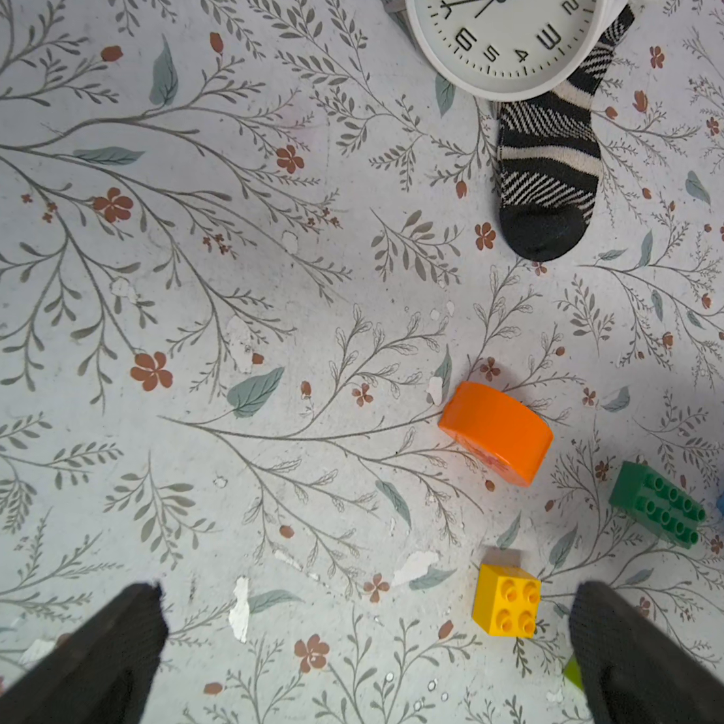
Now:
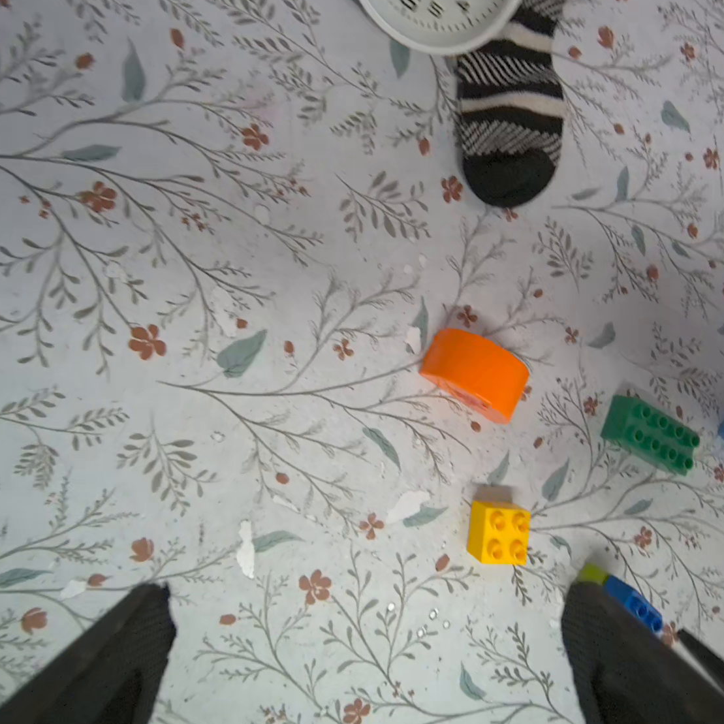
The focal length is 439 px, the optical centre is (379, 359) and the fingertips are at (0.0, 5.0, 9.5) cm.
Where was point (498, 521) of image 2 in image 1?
[509, 591]
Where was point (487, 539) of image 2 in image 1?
[497, 610]
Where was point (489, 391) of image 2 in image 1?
[508, 450]
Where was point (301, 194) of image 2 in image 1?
[333, 225]
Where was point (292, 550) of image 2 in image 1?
[290, 611]
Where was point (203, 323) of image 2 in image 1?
[216, 355]
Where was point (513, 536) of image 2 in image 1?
[523, 607]
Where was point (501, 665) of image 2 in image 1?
out of view
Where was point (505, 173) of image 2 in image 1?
[540, 227]
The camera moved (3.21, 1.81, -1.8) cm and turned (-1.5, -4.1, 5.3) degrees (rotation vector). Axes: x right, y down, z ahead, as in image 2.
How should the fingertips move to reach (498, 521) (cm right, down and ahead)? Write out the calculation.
In image 1: (509, 591)
Lens distortion: small
Corrected for the turn = (509, 591) rotated by (1.5, 4.1, -5.3) degrees = (563, 568)
Shift in x = 563 - 498 = 65 px
Pixels from centre = 563 - 379 = 184 px
Depth = (focal length * move right - pixels from centre * move ahead) / shift = (439 * 3.21 - 184 * (-1.8)) / 65 = (1409.19 - (-331.2)) / 65 = 1740.39 / 65 = 26.8 cm
Right of the camera: about 7.3 cm
Down from the camera: about 9.3 cm
Offset = (right, down, depth) - fingertips = (7.3, 9.3, 26.8) - (0.0, 5.0, 9.5) = (7.3, 4.3, 17.3) cm
Is that point where the fingertips would close? no
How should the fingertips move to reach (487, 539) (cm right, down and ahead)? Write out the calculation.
In image 1: (497, 610)
Lens distortion: small
Corrected for the turn = (497, 610) rotated by (1.5, 4.1, -5.3) degrees = (552, 587)
Shift in x = 552 - 487 = 65 px
Pixels from centre = 552 - 379 = 173 px
Depth = (focal length * move right - pixels from centre * move ahead) / shift = (439 * 3.21 - 173 * (-1.8)) / 65 = (1409.19 - (-311.4)) / 65 = 1720.59 / 65 = 26.5 cm
Right of the camera: about 6.6 cm
Down from the camera: about 10.3 cm
Offset = (right, down, depth) - fingertips = (6.6, 10.3, 26.5) - (0.0, 5.0, 9.5) = (6.6, 5.3, 17.0) cm
Is that point where the fingertips would close? no
